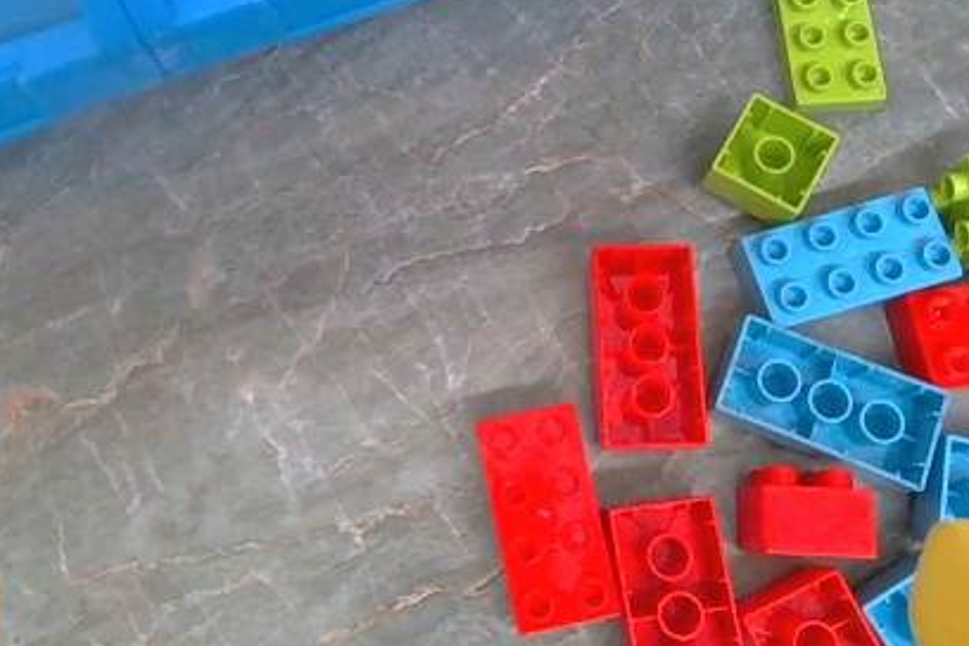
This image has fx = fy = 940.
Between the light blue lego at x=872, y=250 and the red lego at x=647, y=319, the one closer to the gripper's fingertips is the red lego.
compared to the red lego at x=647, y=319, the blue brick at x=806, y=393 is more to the right in this shot.
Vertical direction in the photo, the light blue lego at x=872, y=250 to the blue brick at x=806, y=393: down.
